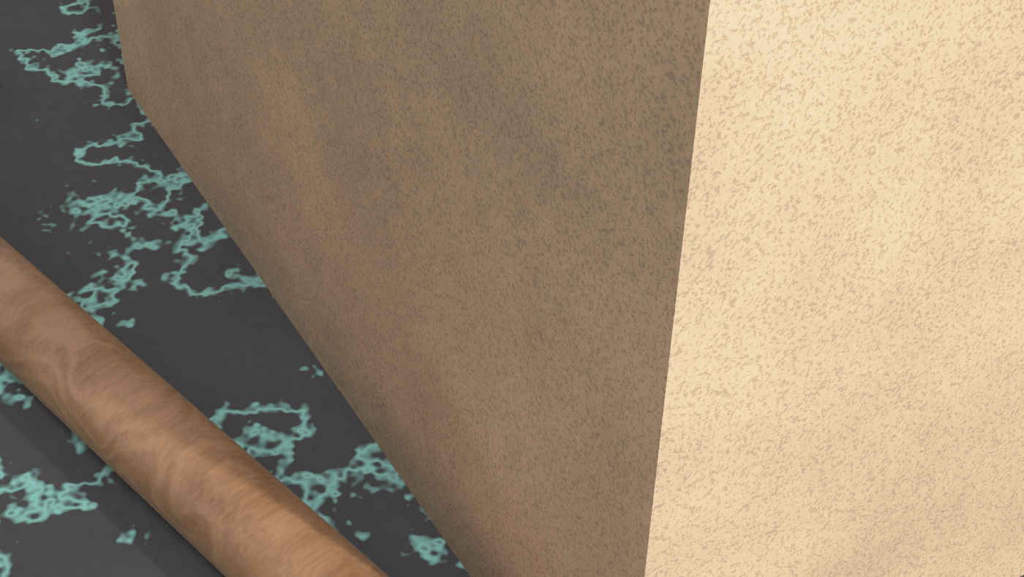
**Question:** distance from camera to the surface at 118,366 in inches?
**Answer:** about 16.1 in

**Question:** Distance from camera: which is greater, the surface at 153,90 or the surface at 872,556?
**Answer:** the surface at 153,90

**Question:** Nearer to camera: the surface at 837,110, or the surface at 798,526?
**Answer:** the surface at 837,110

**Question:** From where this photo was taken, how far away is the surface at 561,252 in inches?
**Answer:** about 11.3 in

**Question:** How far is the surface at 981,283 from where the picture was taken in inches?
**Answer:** about 11.9 in

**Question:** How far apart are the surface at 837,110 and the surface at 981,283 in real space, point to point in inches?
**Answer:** about 2.8 in

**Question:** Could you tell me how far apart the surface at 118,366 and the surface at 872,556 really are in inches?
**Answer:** about 7.5 in

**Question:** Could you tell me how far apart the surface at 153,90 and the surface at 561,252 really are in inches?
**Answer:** about 10.3 in

